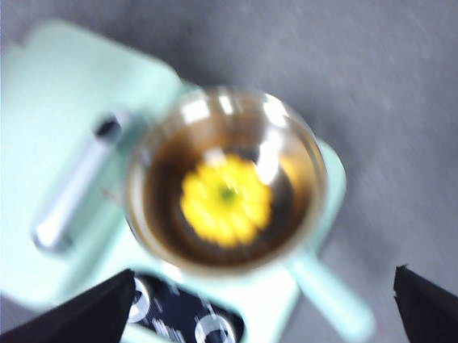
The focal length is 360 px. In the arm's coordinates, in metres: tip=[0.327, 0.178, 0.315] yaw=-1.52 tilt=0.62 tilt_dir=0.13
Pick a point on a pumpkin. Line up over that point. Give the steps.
Pumpkin: pixel (226, 200)
Where the gripper would land: (275, 281)
Error right in the picture ≈ -0.041 m
Error up in the picture ≈ 0.065 m
Picture right, in the arm's axes = (cos(yaw), sin(yaw)) = (cos(-1.52), sin(-1.52)) = (0.051, -0.999)
Picture up, in the arm's axes = (-sin(yaw), cos(yaw)) = (0.999, 0.051)
Move = error right · picture right + error up · picture up = -0.041 · (0.051, -0.999) + 0.065 · (0.999, 0.051) = (0.063, 0.044) m
Target = tip + move = (0.327, 0.178) + (0.063, 0.044) = (0.390, 0.222) m
Distance to move = √(0.063² + 0.044²) = 0.077 m
Lined up before the move (within 0.02 m)? 0.077 ≥ 0.02, so no
